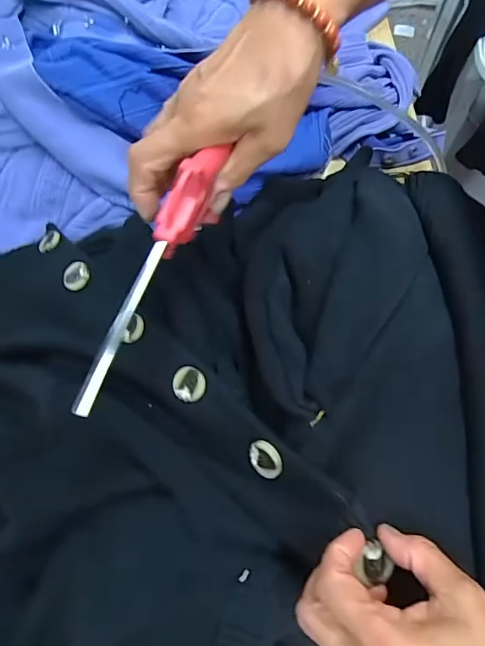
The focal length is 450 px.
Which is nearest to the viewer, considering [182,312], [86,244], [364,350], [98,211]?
[364,350]

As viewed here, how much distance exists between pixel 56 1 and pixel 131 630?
58.9 centimetres

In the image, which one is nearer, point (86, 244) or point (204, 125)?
point (204, 125)

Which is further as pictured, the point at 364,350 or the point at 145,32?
the point at 145,32

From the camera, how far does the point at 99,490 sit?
0.32 meters

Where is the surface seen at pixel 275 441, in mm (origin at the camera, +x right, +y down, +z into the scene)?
(23, 83, 319)

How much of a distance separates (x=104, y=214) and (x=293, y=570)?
392mm

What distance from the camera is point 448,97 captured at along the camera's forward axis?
0.90 metres

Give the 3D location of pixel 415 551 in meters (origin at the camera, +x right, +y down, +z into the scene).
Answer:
(0.099, 0.131, 0.259)

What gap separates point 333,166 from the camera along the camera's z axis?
24.05 inches

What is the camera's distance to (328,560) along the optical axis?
10.11 inches

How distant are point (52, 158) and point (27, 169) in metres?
0.03

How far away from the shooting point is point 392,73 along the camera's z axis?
62.4cm

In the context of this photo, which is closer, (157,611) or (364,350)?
(364,350)

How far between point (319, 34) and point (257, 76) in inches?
1.53

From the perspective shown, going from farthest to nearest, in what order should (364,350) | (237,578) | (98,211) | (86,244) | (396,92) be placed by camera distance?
(396,92)
(98,211)
(86,244)
(237,578)
(364,350)

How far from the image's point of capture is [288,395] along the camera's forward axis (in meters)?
0.31

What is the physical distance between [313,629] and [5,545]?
22.5 cm

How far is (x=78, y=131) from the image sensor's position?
466 millimetres

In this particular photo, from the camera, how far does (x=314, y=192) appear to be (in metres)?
0.47

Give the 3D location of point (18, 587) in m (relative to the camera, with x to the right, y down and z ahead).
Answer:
(-0.166, 0.195, 0.334)

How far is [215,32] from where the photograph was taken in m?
0.51

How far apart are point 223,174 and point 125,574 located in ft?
0.94
